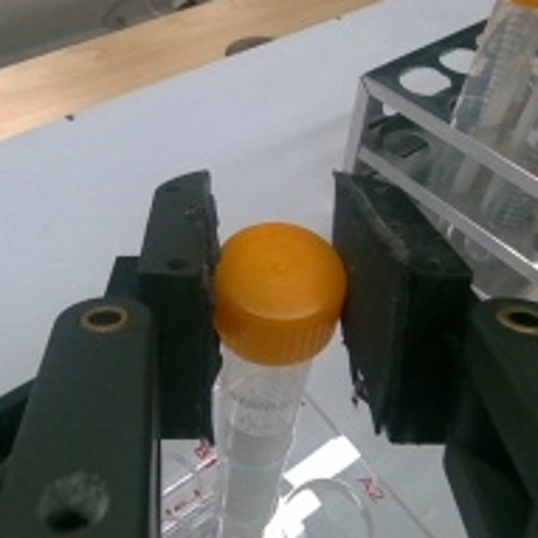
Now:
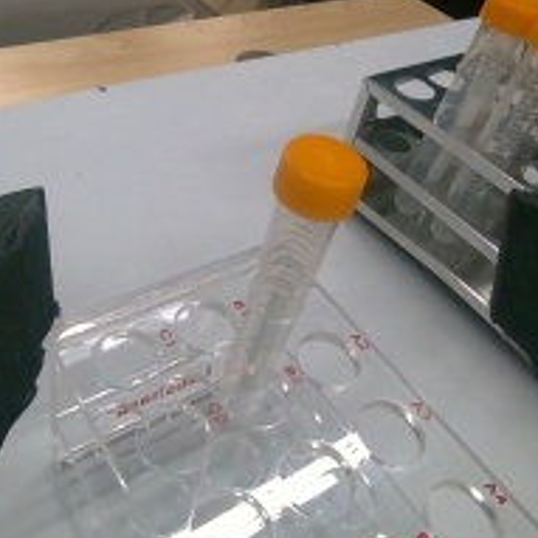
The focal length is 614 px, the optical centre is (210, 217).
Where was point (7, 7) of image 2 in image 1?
[9, 10]
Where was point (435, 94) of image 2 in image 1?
[451, 83]
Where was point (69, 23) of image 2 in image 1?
[73, 18]
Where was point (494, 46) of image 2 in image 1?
[520, 19]
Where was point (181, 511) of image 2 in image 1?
out of view
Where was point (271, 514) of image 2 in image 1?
out of view
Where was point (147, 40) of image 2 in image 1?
[125, 45]
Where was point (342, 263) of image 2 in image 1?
hidden
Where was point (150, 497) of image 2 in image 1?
out of view
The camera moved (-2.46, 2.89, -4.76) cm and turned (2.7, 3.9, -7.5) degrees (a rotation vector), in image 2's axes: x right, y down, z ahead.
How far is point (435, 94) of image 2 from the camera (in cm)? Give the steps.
Same point in image 1: (451, 83)
Lens distortion: small
Without the rotation = (451, 83) rotated by (-2.7, -3.9, 7.5) degrees = (415, 145)
Disparity in y = 145 − 94 = 51 px
Pixels from centre = 145 − 217 = -72 px
Depth = (focal length × move down − pixels from centre × move ahead) / disparity = (614 × 2.89 − (-72) × (-4.76)) / 51 = (1774.46 − 342.72) / 51 = 1431.74 / 51 = 28.1 cm
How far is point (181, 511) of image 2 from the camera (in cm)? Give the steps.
Same point in image 1: out of view, so can't triangulate
Depth ≈ 13.1 cm
